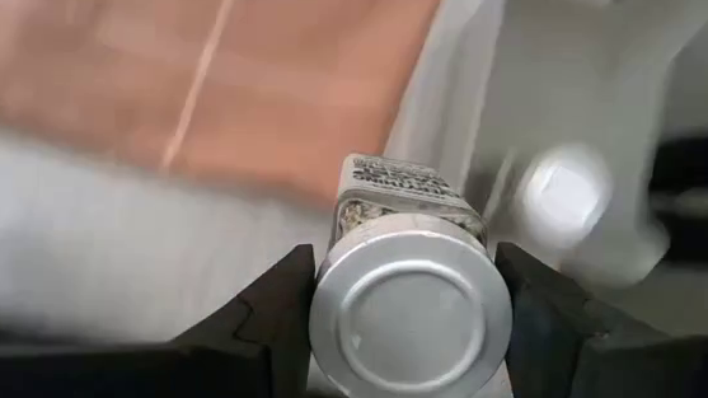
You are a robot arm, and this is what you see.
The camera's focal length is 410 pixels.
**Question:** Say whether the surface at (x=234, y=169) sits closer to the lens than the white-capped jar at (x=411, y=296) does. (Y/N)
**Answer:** N

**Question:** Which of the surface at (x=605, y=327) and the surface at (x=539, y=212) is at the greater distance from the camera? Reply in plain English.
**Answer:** The surface at (x=539, y=212), I'd say.

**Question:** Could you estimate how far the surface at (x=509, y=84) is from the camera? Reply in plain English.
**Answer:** 328 millimetres from the camera.

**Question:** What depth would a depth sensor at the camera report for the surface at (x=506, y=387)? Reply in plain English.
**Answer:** 334 millimetres or so.

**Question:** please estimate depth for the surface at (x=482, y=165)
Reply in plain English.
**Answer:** I'd estimate 326 millimetres.

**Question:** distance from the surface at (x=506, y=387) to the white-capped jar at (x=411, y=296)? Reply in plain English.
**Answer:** roughly 299 millimetres

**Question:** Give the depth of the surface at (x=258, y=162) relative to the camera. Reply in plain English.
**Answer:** I'd estimate 285 millimetres.

